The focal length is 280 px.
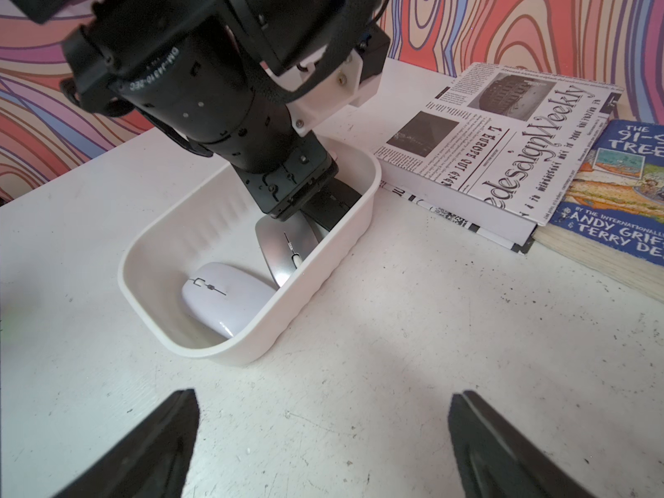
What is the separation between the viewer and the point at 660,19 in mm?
315

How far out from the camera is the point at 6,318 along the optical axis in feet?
1.014

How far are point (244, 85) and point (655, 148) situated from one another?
40.9 centimetres

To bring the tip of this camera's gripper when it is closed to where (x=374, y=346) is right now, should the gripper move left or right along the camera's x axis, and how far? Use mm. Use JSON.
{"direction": "right", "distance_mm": 37}

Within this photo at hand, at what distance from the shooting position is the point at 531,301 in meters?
0.248

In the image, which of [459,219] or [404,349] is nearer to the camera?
[404,349]

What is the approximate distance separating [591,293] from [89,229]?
1.898ft

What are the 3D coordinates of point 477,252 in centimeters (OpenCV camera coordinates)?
(14.6, 0.3, 28.3)

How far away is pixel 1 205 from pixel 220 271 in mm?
493

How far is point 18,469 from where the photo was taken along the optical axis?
0.725 ft

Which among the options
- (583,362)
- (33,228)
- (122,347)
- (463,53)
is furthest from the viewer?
(463,53)

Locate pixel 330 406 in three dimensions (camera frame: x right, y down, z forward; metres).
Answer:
(-0.001, 0.115, 0.220)

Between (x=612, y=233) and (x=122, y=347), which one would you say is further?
(x=122, y=347)

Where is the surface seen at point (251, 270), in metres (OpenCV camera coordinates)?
(-0.089, 0.022, 0.304)

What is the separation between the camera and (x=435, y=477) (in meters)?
0.188

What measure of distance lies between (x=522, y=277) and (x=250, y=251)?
0.279m

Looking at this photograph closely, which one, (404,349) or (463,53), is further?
(463,53)

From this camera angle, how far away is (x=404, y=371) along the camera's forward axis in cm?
22.7

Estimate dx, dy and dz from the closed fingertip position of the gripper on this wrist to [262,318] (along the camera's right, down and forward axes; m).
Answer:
(-0.052, -0.002, 0.112)

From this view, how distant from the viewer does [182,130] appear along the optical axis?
0.506 ft

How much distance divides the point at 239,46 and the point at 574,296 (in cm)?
30.9

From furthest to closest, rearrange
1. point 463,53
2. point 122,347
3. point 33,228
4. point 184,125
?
1. point 463,53
2. point 33,228
3. point 122,347
4. point 184,125

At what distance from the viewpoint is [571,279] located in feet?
0.837

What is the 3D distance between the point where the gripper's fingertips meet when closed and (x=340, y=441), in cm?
13.8

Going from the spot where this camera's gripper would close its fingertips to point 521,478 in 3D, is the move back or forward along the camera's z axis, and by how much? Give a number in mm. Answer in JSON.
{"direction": "back", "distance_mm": 27}

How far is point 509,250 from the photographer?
0.281 m

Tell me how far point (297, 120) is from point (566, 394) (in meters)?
0.277
